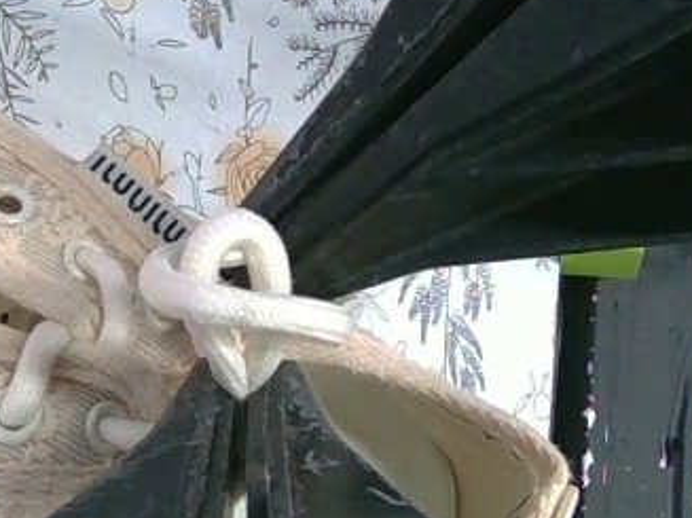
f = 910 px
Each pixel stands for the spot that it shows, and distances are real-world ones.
dist pixel (x=77, y=104) to pixel (x=403, y=461): 12.1 centimetres
depth reading for pixel (x=595, y=341): 31.7 centimetres
nearer item, pixel (x=77, y=104) vs pixel (x=612, y=187): Pixel (x=612, y=187)
